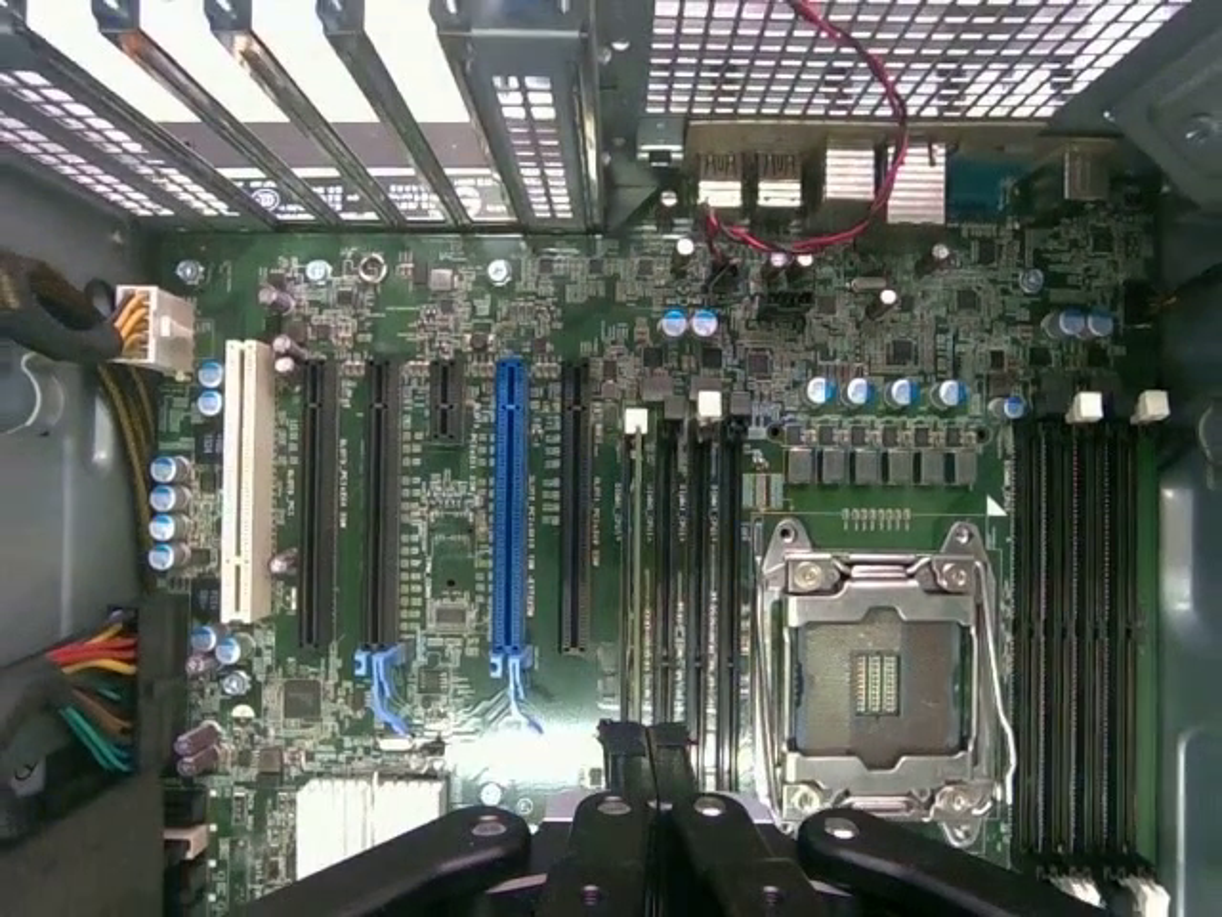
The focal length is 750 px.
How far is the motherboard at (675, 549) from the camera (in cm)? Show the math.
Physical size ≈ 31.7 cm
Edges: (163, 575), (1149, 526)
Size in pixels = √((1149 - 163)² + (575 - 526)²) = 987 px
Depth = focal length · physical size / size in pixels = 750 · 31.7 / 987 = 24.1 cm
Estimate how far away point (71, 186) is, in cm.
20.5
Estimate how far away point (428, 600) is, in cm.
24.0
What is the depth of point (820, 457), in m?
0.236
